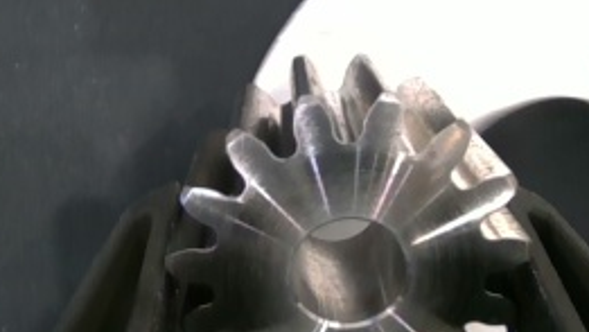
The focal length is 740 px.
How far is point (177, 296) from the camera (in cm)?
10.4
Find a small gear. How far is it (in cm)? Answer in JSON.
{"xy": [368, 229], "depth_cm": 10.1}
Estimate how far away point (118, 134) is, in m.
0.164
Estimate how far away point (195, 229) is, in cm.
10.5
